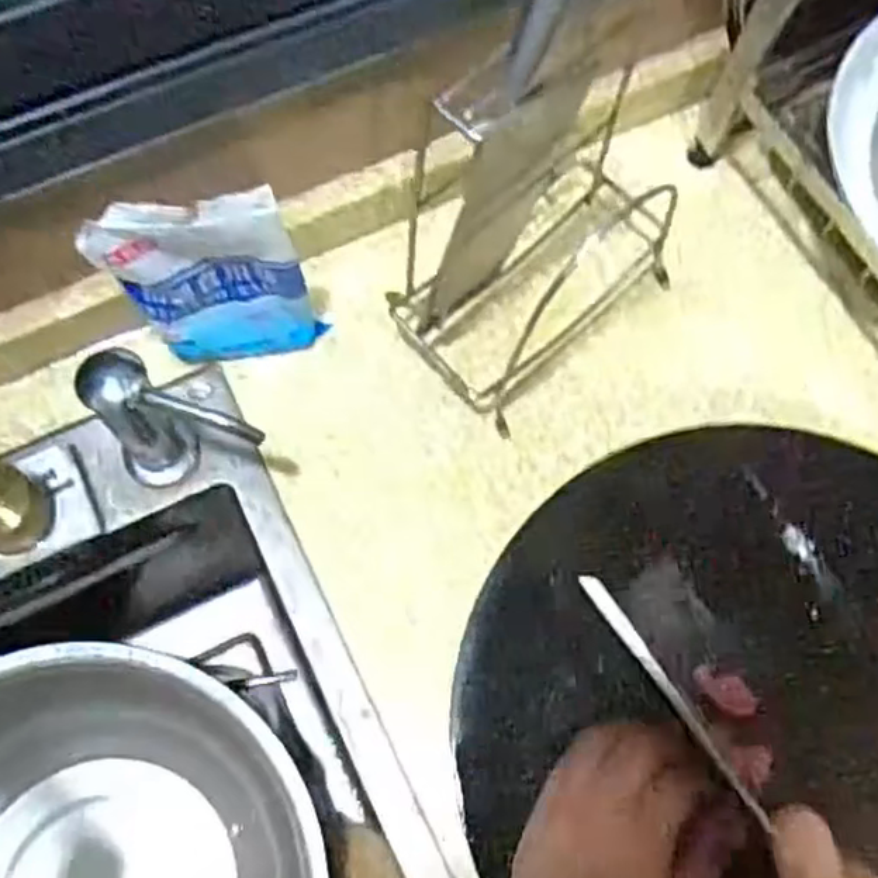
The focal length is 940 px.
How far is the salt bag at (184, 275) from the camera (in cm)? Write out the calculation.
Edge pixels: (79, 253), (286, 228)
True size ≈ 12.0 cm
Apparent size = √((286 - 79)² + (253 - 228)²) = 209 px
Distance = focal length · true size / apparent size = 940 · 12.0 / 209 = 54.0 cm
